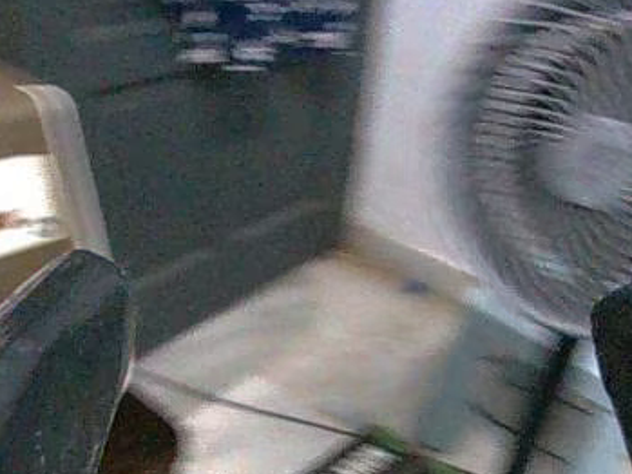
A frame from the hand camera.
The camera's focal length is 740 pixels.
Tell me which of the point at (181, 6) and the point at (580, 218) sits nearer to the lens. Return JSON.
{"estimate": "point at (580, 218)"}

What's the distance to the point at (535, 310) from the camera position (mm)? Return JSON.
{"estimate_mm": 563}

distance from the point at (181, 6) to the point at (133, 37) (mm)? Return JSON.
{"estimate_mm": 94}

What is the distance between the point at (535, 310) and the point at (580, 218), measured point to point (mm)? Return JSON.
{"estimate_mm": 78}

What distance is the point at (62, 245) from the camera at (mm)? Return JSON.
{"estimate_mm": 421}

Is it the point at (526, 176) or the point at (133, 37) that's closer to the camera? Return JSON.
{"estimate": "point at (526, 176)"}

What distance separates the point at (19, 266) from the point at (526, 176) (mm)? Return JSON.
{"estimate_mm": 366}

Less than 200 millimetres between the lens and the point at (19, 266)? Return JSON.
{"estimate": false}

